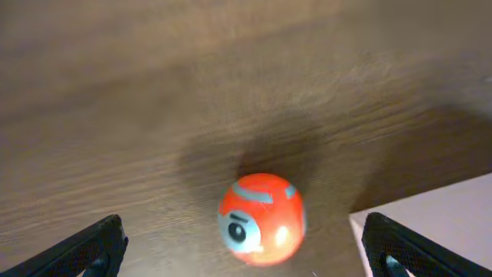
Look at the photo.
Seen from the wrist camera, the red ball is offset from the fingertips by 1.0 centimeters right.
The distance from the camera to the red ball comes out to 15.7 centimeters.
